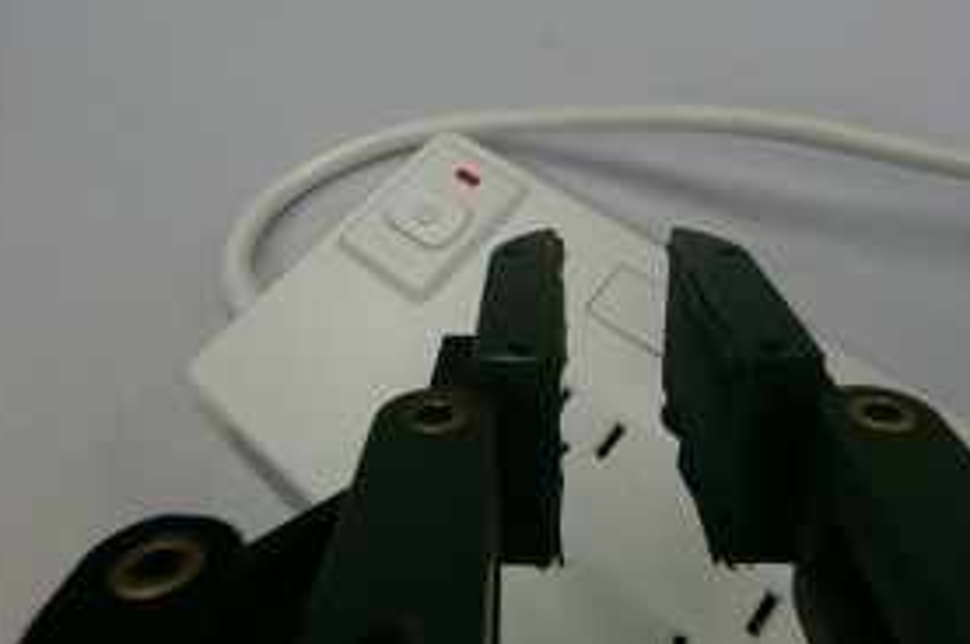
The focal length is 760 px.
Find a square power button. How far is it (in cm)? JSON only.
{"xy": [421, 229], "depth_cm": 17.4}
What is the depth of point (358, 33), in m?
0.258
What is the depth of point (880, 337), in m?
0.178
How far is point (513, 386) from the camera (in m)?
0.075
